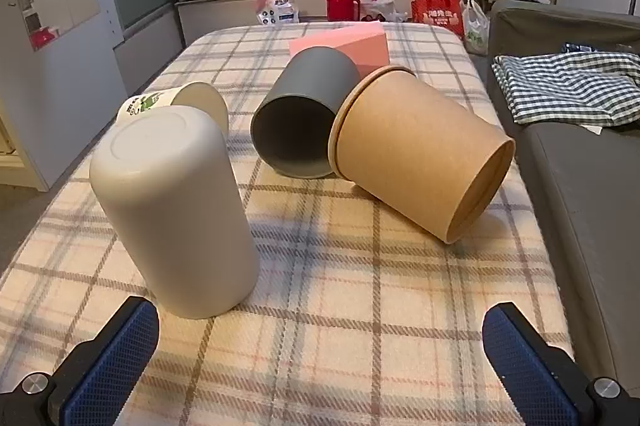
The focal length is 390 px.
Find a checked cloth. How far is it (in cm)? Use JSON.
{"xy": [341, 411], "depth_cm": 16.3}
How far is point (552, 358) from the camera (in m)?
0.07
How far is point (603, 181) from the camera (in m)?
0.56
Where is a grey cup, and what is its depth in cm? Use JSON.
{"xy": [292, 122], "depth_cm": 31.2}
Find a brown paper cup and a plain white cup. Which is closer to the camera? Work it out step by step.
Brown paper cup: at (405, 143), depth ≈ 20.8 cm
Plain white cup: at (162, 177), depth ≈ 15.0 cm
Depths: 15.0 < 20.8
Answer: plain white cup
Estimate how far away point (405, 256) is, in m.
0.23
